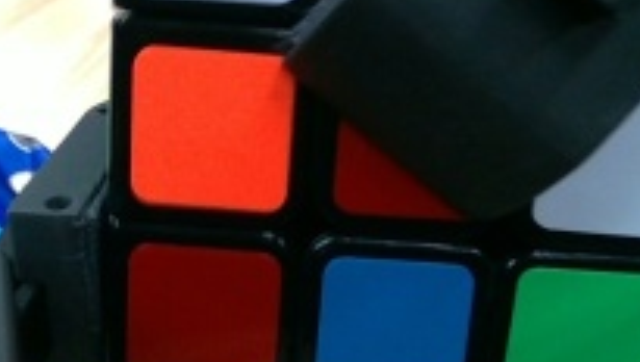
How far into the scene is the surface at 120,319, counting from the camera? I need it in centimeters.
7.5 centimeters or so.

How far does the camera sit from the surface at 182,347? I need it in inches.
I'd say 3.0 inches.

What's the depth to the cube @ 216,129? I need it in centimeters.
6.7 centimeters or so.

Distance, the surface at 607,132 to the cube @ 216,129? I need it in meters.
Around 0.036 meters, point to point.

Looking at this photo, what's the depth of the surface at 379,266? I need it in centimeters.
Depth: 7.1 centimeters.

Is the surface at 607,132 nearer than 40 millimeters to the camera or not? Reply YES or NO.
NO

